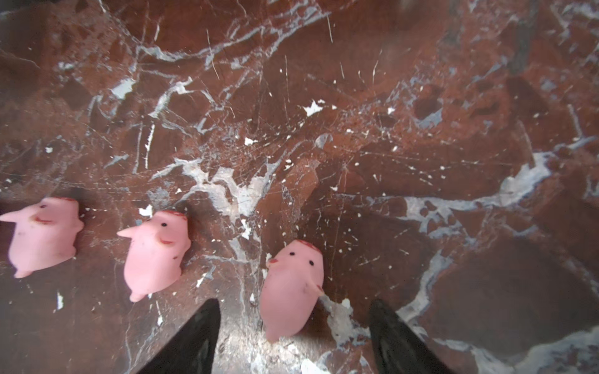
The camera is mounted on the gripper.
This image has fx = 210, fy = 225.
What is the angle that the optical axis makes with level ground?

79 degrees.

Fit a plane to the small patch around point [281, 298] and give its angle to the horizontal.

8 degrees.

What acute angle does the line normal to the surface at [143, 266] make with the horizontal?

84 degrees.

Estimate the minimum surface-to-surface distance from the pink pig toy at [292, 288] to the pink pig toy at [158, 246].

5.5 cm.

